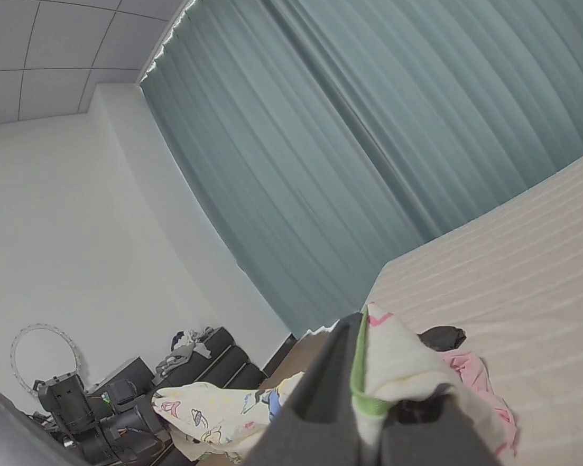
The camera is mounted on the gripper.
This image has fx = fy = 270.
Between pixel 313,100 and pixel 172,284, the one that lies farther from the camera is pixel 172,284.
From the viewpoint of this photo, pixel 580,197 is 0.58m away.
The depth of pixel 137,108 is 2.38m.
